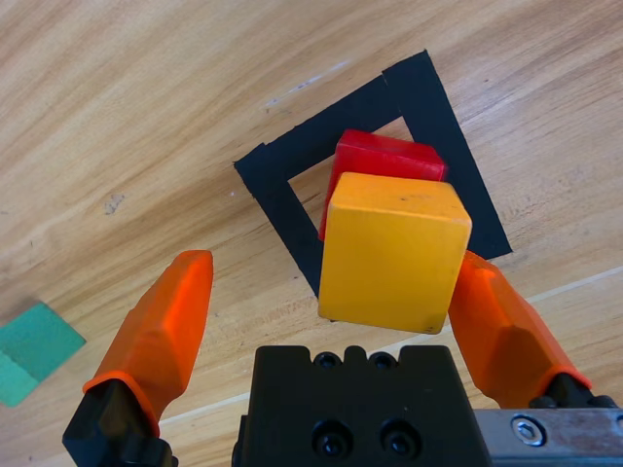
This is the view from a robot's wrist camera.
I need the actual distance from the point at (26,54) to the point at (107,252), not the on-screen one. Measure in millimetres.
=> 118
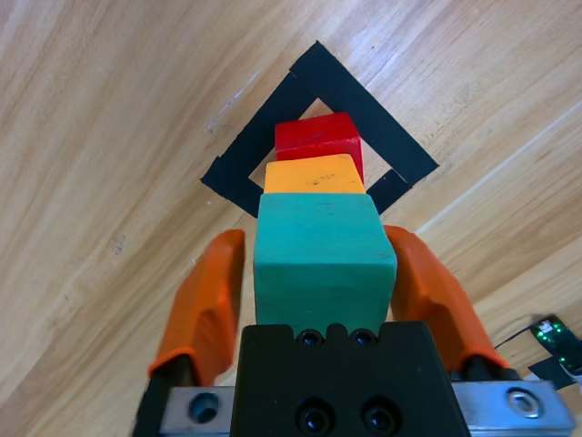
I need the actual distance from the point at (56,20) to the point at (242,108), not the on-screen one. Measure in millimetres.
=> 96
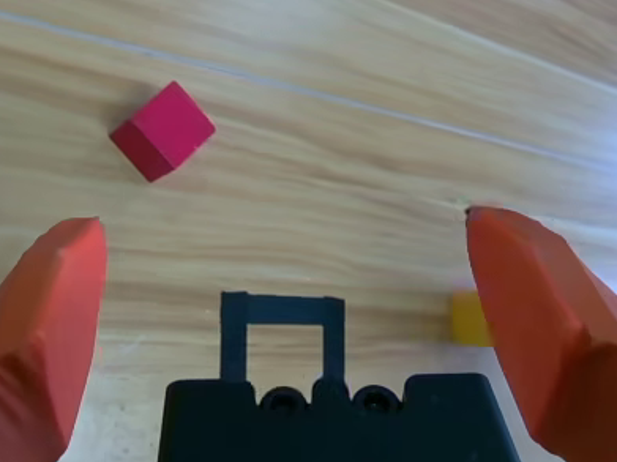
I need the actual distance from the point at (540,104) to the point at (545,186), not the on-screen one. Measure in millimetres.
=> 86
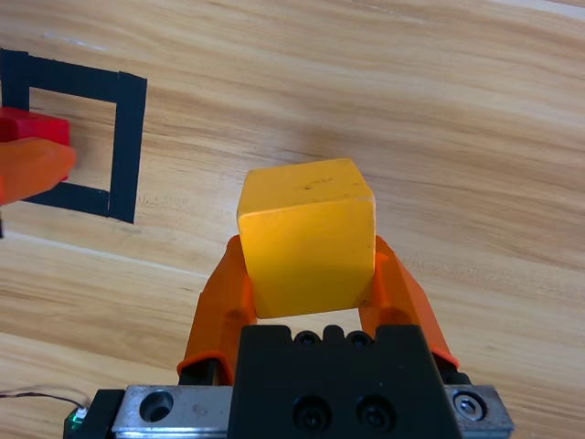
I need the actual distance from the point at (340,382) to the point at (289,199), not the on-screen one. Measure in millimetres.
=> 59
